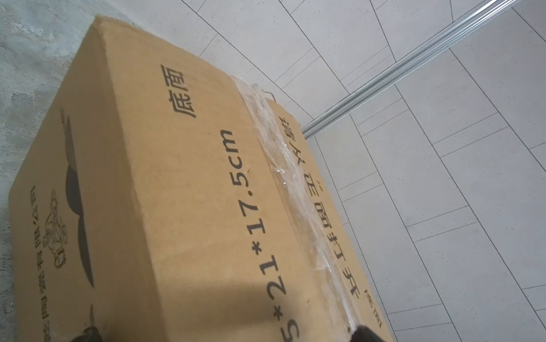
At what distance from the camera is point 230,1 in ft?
1.716

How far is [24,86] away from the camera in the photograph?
0.234m

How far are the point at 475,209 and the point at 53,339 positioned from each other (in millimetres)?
801

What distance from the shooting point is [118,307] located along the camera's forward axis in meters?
0.077

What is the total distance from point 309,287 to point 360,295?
0.265 ft

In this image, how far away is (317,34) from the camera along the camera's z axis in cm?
65.6

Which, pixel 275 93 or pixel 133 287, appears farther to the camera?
pixel 275 93

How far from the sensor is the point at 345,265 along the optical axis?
0.631ft

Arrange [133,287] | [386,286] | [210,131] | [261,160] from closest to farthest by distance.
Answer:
1. [133,287]
2. [210,131]
3. [261,160]
4. [386,286]

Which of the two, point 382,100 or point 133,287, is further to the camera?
point 382,100

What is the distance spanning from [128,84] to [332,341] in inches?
5.54

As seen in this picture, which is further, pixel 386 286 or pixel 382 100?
pixel 382 100

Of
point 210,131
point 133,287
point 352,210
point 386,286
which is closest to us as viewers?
point 133,287

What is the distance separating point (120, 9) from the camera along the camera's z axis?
1.477ft

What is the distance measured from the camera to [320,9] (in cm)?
60.9

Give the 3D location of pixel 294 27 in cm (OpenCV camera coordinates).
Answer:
(4.1, -29.7, 62.3)

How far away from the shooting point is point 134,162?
0.273 ft

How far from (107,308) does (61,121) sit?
0.318 feet

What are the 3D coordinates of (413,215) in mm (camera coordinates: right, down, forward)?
(353, 111, 735)

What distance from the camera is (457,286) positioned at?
0.655 m

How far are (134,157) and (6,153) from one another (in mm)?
220

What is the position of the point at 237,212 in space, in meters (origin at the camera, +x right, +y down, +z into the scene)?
(-0.017, 0.017, 0.112)

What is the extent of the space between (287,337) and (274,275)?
0.023 metres
